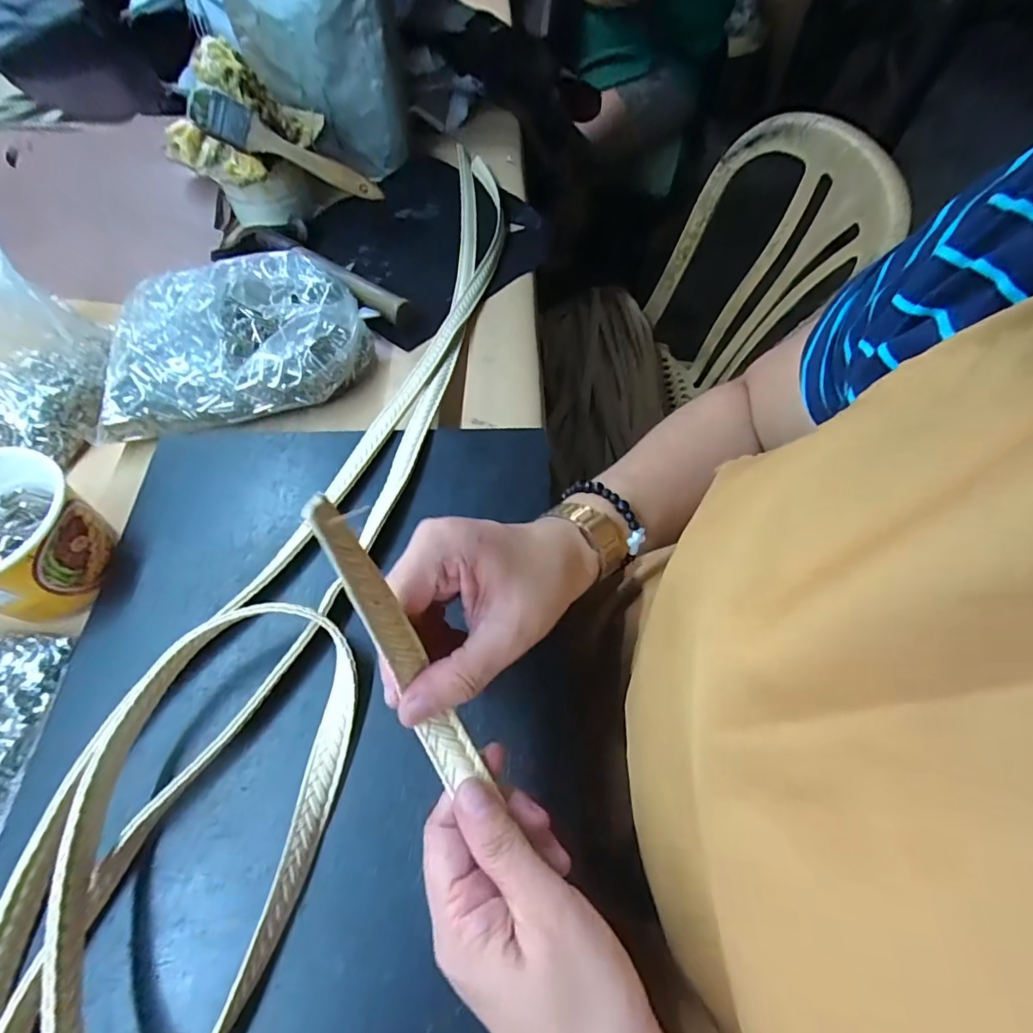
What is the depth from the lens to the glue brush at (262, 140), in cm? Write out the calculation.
Edges: (191, 92), (381, 200)
Physical size parallel to the image plane ≈ 21.5 cm
Apparent size = √((381 − 191)² + (200 − 92)²) = 219 px
Focal length ≈ 510 px
Depth = focal length × physical size ÷ apparent size = 510 × 21.5 ÷ 219 = 50.1 cm
